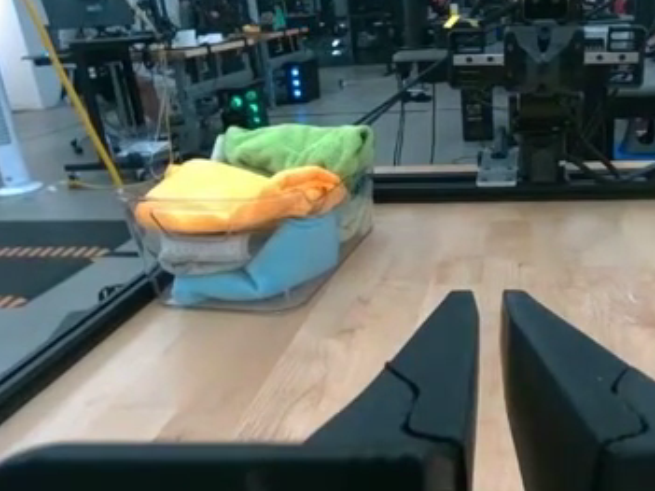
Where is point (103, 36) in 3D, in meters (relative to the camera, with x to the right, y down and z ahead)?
(-1.473, -1.405, 4.281)

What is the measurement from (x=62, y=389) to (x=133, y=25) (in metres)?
4.423

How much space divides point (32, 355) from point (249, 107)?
15.815 feet

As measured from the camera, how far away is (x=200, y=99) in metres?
4.934

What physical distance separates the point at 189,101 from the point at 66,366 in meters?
4.441

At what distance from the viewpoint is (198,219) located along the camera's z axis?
20.54 inches

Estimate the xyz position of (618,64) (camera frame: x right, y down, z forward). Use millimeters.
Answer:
(268, -168, 517)

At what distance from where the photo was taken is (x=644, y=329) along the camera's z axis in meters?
0.427

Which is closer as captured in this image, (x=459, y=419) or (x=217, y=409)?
(x=459, y=419)

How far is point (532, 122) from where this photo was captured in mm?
702

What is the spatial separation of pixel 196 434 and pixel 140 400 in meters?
0.067

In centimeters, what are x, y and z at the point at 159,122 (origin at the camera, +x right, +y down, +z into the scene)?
(-122.6, -92.6, 474.7)

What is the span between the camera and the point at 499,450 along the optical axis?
34.0 centimetres

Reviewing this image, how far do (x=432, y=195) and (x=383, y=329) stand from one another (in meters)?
0.321

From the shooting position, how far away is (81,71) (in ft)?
14.500

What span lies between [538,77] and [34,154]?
5377 mm

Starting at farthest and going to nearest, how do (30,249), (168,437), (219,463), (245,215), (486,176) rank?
1. (30,249)
2. (486,176)
3. (245,215)
4. (168,437)
5. (219,463)

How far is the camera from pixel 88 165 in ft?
16.302

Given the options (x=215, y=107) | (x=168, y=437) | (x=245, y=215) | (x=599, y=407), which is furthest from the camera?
(x=215, y=107)

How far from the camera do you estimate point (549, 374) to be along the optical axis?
72 millimetres

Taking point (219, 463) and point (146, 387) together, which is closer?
point (219, 463)

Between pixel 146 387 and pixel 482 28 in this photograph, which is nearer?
pixel 146 387

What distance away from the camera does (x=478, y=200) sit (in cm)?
74.5
